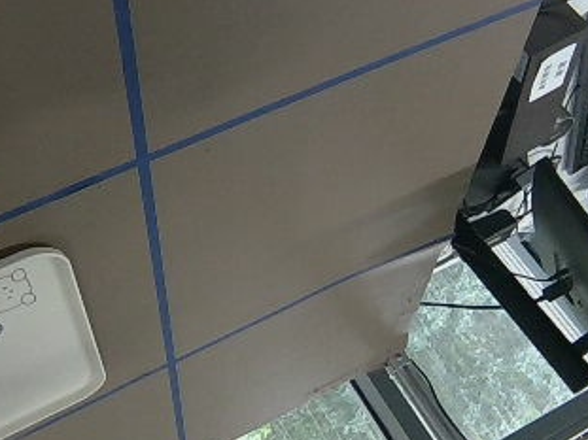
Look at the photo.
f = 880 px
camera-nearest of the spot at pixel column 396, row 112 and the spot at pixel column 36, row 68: the spot at pixel column 36, row 68
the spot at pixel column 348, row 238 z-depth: 99.8 centimetres
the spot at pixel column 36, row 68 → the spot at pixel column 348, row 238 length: 51.5 centimetres
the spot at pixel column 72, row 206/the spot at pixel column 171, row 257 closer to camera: the spot at pixel column 72, row 206
